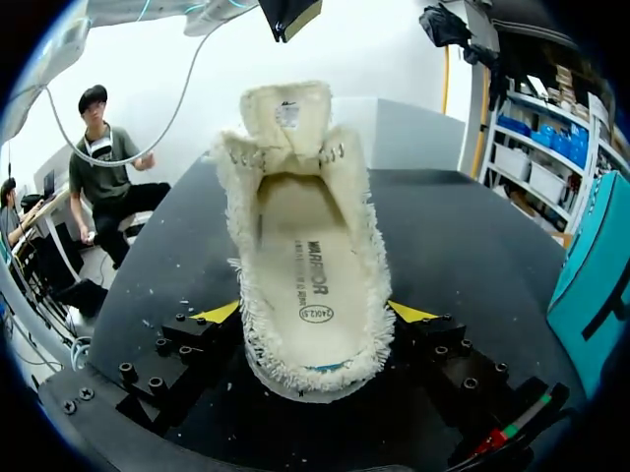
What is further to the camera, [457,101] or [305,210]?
[457,101]

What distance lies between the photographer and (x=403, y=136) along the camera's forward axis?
0.359 metres

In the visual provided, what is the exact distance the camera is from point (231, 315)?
8.9cm

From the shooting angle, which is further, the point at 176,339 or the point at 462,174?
the point at 462,174

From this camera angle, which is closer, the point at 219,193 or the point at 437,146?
the point at 219,193

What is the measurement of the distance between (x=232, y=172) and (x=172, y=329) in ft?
0.261

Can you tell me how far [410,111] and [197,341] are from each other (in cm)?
45.2

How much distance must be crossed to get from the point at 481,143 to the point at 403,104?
1800 mm

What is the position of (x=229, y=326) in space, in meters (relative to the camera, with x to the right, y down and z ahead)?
(-0.039, 0.043, 0.082)

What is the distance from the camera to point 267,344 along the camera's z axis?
0.074 metres

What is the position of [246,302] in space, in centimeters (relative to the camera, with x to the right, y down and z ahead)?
(-3.0, 3.0, 8.3)

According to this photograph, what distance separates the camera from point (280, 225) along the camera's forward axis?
0.461ft

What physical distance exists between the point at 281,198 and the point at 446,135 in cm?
45.5

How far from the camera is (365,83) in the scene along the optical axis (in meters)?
1.263

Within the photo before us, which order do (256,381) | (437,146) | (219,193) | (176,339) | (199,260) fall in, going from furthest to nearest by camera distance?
(437,146) → (219,193) → (199,260) → (256,381) → (176,339)

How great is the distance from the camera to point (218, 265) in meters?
0.158

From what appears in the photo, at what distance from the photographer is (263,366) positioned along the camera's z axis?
0.070m

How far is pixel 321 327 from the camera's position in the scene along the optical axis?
92 millimetres

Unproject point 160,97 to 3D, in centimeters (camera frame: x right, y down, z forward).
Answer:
(-108.0, -94.3, 90.8)

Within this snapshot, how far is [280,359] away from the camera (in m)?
0.072

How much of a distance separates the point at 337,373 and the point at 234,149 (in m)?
0.122

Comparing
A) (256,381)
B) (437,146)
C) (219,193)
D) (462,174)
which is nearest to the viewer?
(256,381)

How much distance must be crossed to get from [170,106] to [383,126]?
4.801 ft
